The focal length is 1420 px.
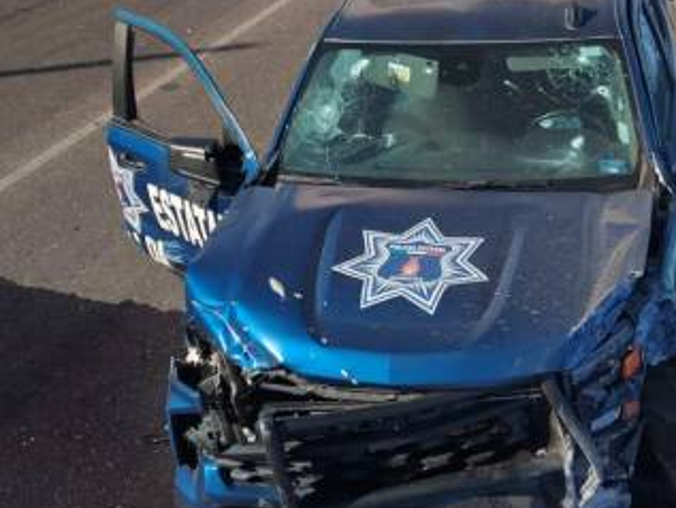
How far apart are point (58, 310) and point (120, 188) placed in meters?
1.26

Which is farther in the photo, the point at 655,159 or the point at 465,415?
the point at 655,159

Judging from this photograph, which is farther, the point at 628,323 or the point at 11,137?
the point at 11,137

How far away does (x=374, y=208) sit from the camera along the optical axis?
555 centimetres

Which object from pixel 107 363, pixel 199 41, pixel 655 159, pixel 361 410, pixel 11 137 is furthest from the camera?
pixel 199 41

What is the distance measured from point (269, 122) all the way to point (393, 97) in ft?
12.7

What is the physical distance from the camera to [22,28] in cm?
1267

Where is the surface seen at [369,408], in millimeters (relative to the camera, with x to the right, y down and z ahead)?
(104, 501, 4638)

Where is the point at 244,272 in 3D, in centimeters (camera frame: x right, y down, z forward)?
(-34, 7, 521)

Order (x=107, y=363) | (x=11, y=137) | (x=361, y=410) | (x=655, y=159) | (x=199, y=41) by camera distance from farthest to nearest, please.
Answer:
(x=199, y=41) > (x=11, y=137) > (x=107, y=363) > (x=655, y=159) > (x=361, y=410)

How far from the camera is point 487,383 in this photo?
4.60 meters

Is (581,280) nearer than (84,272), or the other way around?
(581,280)

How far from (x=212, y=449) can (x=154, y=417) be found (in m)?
1.55

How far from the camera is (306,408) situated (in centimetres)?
480

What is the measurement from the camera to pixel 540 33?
6155 millimetres

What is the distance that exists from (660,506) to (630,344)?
882 mm

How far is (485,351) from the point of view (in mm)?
4651

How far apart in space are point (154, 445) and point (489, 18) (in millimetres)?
2406

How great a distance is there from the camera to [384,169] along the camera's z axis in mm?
5868

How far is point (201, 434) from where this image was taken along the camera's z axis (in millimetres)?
5046

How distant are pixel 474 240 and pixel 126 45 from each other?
85.0 inches

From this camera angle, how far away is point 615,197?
5509 mm

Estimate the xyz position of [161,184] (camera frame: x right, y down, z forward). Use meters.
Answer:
(-0.79, -0.31, 6.31)
